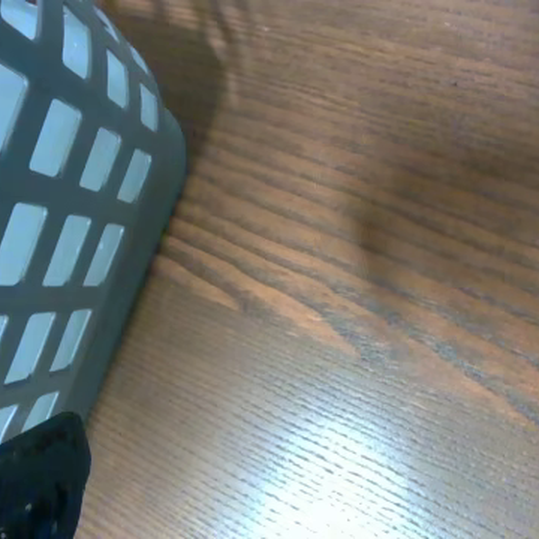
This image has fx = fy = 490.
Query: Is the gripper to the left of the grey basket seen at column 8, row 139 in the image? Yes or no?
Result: No.
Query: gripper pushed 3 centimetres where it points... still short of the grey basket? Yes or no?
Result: Yes.
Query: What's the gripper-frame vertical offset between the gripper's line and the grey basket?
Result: 4.8 centimetres up.
